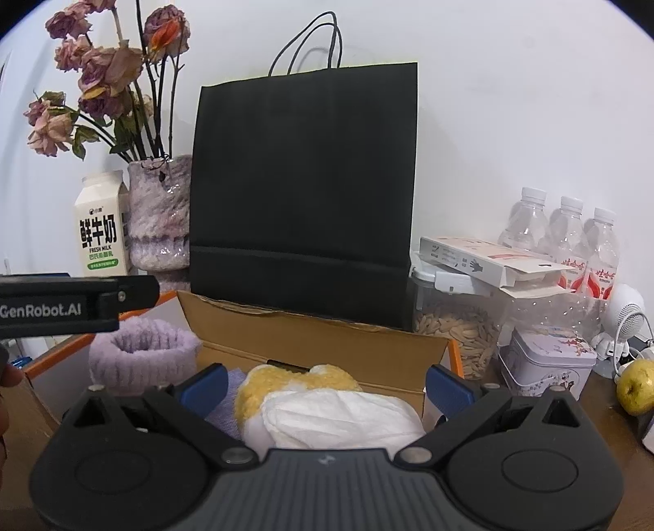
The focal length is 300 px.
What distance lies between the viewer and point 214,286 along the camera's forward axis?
13.59 inches

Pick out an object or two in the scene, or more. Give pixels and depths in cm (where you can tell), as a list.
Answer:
- tin (548, 363): 24.9 cm
- open cardboard box (328, 339): 30.3 cm
- yellow fruit (637, 385)
- seed jar (453, 330)
- fluffy purple roll (140, 353): 18.7 cm

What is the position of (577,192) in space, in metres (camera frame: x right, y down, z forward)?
(0.341, -0.140, 0.294)

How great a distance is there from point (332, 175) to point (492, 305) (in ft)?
0.680

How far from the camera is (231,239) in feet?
1.060

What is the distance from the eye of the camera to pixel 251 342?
0.337 metres

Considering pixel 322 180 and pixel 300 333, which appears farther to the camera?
pixel 300 333

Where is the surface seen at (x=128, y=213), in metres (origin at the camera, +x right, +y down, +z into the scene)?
(-0.271, -0.110, 0.338)

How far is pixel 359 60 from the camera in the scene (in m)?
0.315

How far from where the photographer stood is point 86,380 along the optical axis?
0.215 m

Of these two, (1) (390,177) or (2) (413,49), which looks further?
(2) (413,49)

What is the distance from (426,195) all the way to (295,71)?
0.827 ft

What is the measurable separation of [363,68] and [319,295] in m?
0.233

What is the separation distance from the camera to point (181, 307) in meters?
0.352

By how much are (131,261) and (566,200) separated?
23.01 inches

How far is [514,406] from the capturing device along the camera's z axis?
0.075 metres

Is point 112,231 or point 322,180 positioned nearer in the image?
point 322,180

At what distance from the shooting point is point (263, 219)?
0.306 m
